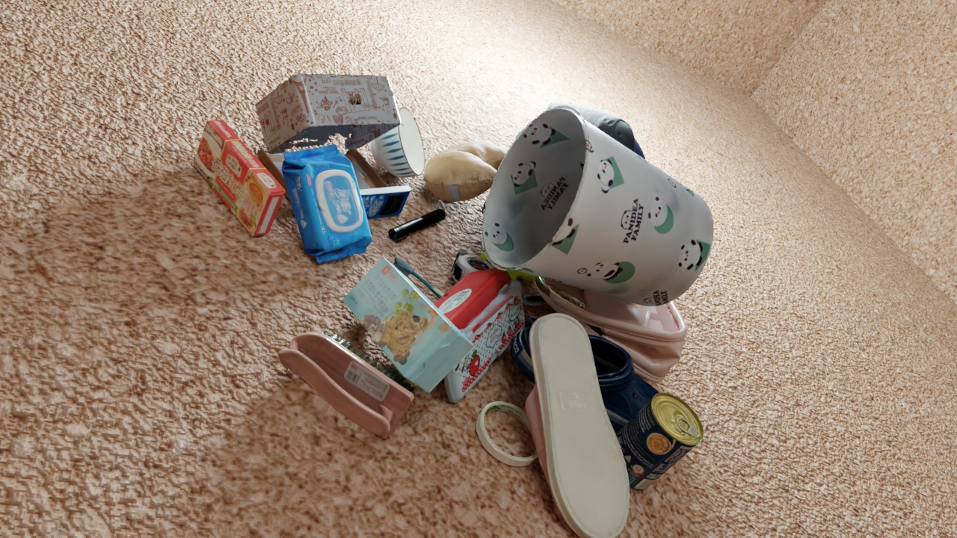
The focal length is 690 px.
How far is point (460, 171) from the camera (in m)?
1.163
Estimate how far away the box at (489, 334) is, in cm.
89.2
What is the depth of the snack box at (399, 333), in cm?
79.3
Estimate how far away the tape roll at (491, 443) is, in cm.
82.6
